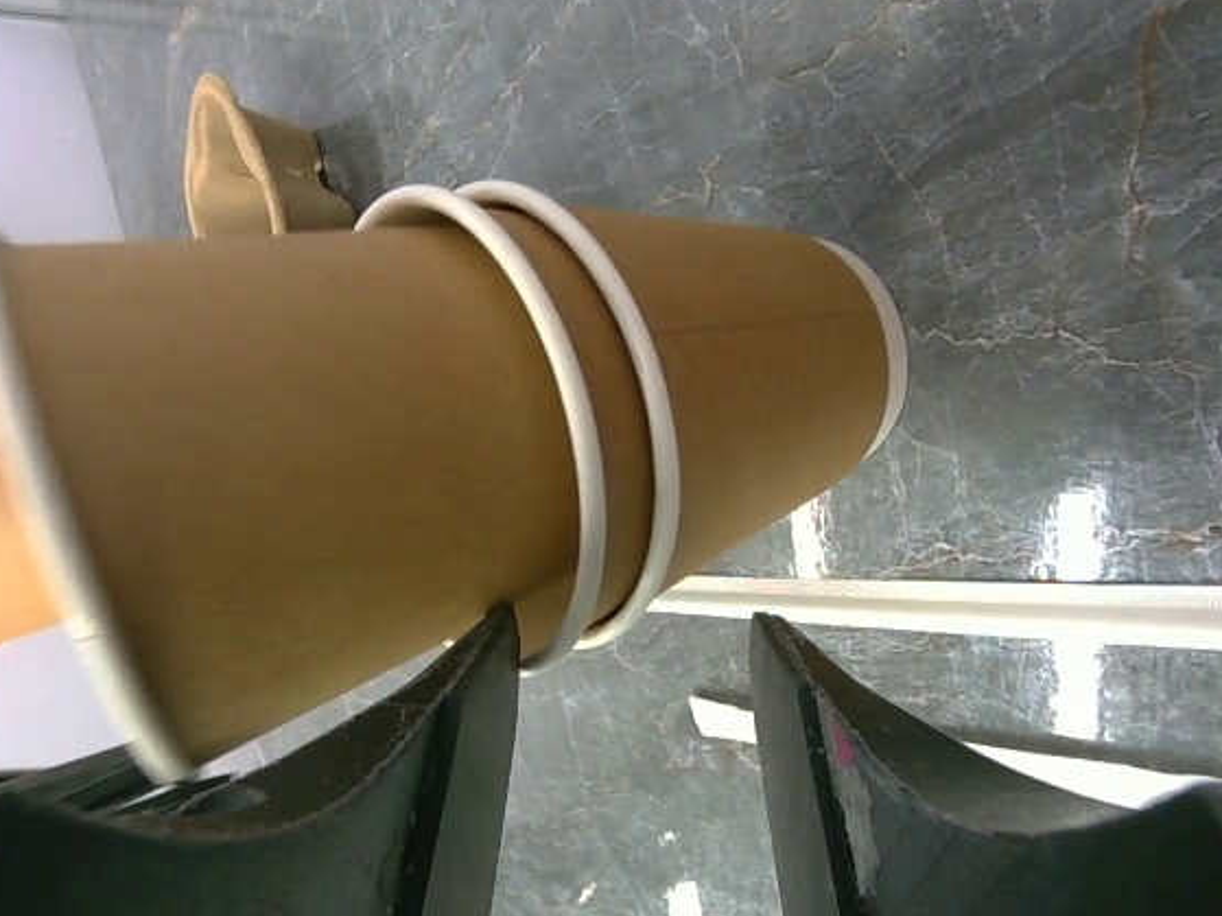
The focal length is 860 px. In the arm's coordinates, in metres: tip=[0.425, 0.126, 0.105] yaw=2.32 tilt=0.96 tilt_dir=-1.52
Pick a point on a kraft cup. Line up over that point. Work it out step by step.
Kraft cup: pixel (283, 453)
Where the gripper would land: (655, 626)
Offset right in the image ≈ -0.004 m
Offset up in the image ≈ 0.040 m
Image right, in the arm's axes = (cos(yaw), sin(yaw)) = (cos(2.32), sin(2.32)) = (-0.681, 0.732)
Image up, in the arm's axes = (-sin(yaw), cos(yaw)) = (-0.732, -0.681)
Move = offset right × image right + offset up × image up = -0.004 × (-0.681, 0.732) + 0.040 × (-0.732, -0.681) = (-0.027, -0.030) m
Target = tip + move = (0.425, 0.126) + (-0.027, -0.030) = (0.398, 0.096) m
Distance to move = √((-0.027)² + (-0.030)²) = 0.040 m
Lined up before the move (within 0.02 m)? 0.040 ≥ 0.02, so no
